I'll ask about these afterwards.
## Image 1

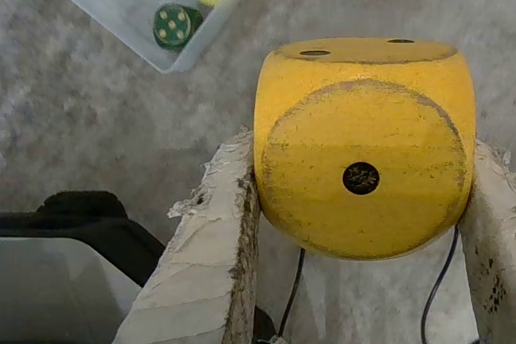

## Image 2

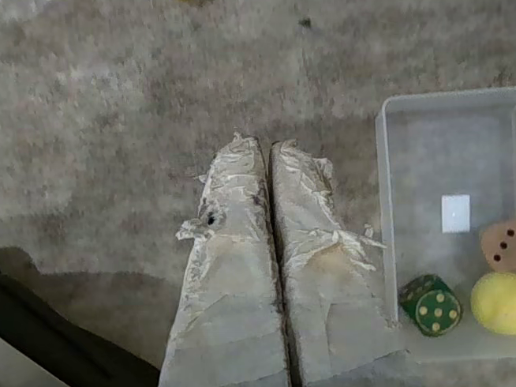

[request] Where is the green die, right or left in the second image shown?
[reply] right
